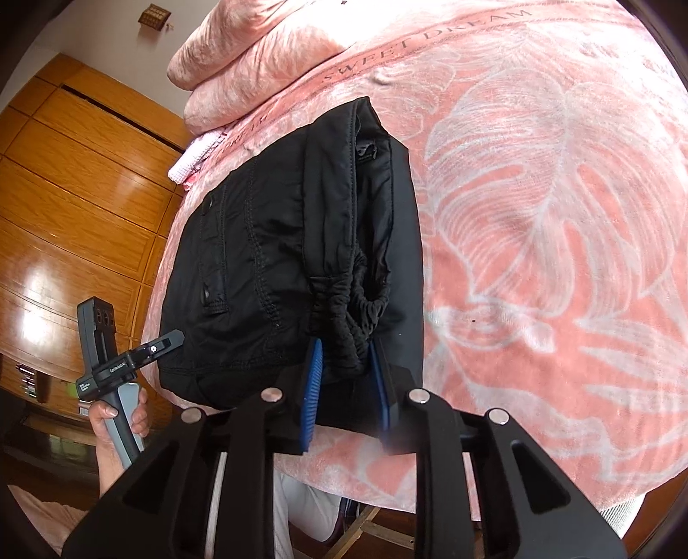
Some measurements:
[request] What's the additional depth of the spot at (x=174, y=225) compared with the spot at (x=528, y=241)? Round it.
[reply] 0.61 metres.
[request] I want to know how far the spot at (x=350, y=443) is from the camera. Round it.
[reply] 0.15 metres.
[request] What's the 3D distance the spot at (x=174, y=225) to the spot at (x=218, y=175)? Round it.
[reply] 0.33 metres.
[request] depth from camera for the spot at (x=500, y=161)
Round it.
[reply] 0.15 metres.
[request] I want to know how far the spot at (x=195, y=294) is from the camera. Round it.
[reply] 0.22 metres.
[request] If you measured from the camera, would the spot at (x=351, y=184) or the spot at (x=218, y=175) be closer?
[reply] The spot at (x=351, y=184).
